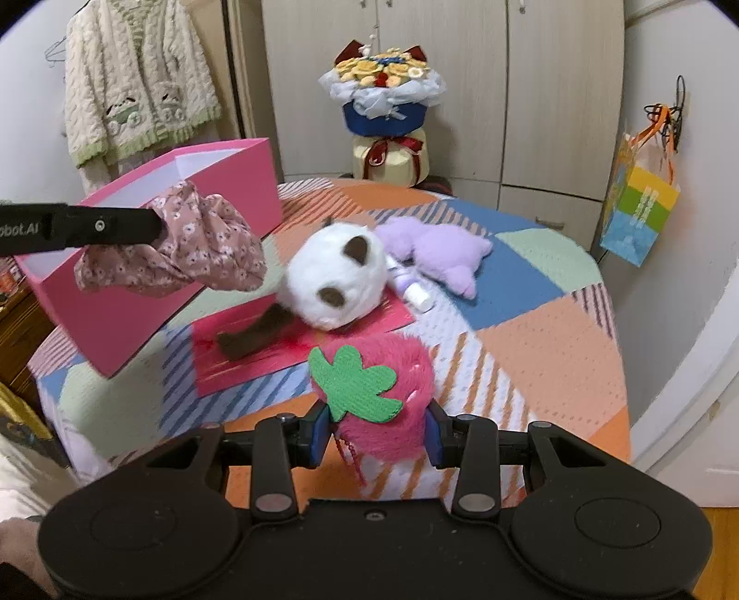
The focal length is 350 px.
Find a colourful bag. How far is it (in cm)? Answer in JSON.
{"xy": [642, 196], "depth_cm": 45.3}
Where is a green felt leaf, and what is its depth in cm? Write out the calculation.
Pixel: (352, 388)
Edge pixels: (320, 386), (395, 382)
Size in pixels = sqrt((395 - 320)^2 + (386 - 382)^2) = 75 px
True size ≈ 2.9 cm
Depth = focal length * true size / size in pixels = 350 * 2.9 / 75 = 13.5 cm
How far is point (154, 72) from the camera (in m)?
0.71
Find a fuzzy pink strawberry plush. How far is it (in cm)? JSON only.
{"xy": [396, 407], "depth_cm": 11.8}
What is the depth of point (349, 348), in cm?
13.6
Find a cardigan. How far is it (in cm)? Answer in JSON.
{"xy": [139, 84], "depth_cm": 67.5}
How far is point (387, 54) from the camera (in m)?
0.61
